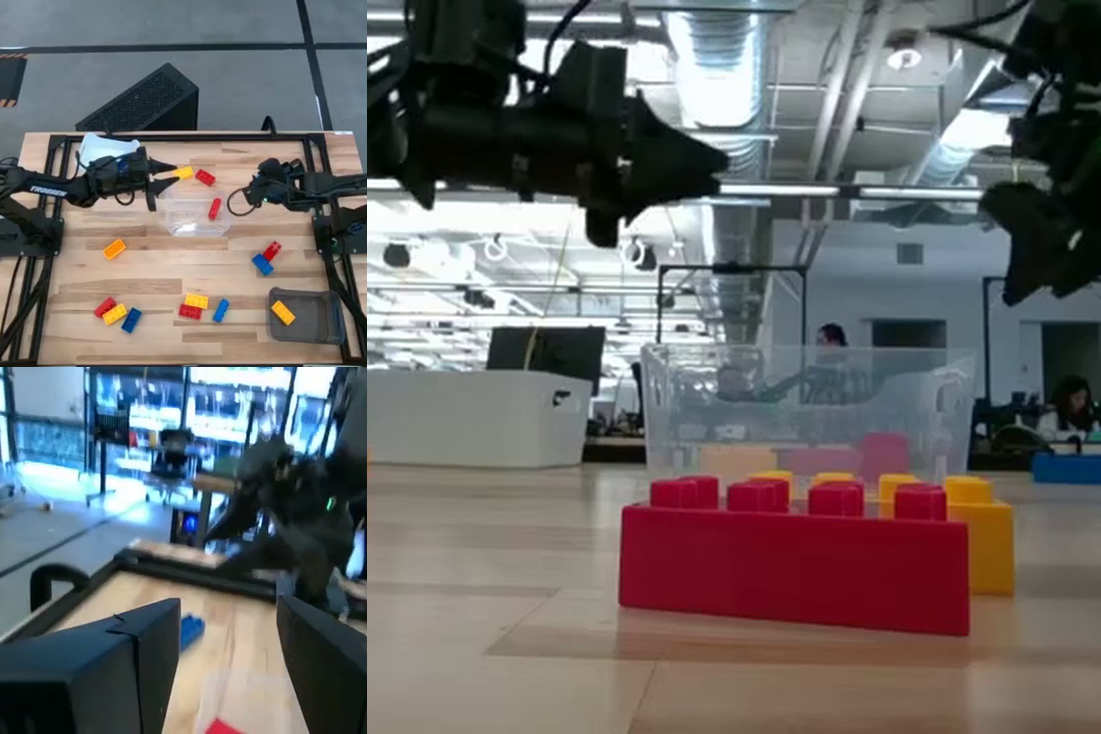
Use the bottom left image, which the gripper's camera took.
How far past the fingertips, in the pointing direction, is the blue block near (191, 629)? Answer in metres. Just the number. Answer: 0.303
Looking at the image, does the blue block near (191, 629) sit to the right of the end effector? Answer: nope
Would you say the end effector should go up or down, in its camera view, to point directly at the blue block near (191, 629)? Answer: down
